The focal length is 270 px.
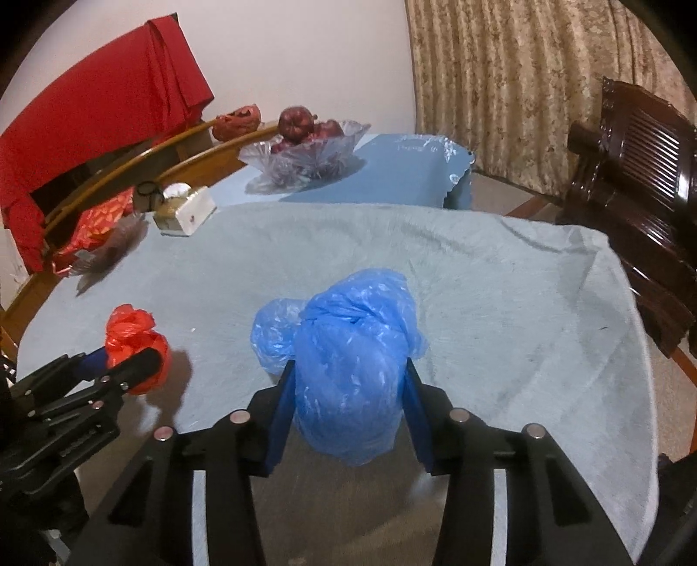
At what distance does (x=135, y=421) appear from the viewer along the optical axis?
0.158m

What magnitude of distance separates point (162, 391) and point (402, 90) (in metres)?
2.433

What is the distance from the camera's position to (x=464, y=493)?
44 millimetres

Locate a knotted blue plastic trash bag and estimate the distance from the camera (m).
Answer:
[349, 362], 0.104 m

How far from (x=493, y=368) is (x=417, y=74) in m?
2.467

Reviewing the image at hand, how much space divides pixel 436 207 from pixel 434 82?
1.962 m

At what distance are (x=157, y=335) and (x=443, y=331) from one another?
0.660ft

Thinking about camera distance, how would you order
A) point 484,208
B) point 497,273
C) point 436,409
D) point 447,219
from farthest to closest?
point 484,208, point 447,219, point 497,273, point 436,409

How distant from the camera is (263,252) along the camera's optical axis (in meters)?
0.301

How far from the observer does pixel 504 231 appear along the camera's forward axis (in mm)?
237

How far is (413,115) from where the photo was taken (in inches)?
75.21

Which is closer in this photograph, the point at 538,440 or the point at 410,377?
the point at 538,440

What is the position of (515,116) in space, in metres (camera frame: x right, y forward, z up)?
(1.150, 1.254, 1.241)

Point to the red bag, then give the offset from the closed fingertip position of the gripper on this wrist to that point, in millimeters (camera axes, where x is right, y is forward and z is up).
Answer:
(135, 344), offset (-143, 6, 5)

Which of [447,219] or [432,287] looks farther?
[447,219]

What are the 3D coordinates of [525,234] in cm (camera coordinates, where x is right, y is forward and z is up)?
(18.4, 22.9, 6.5)

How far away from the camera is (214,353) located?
0.204m

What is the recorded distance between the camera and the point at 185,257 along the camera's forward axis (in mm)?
341

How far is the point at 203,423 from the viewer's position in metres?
0.157
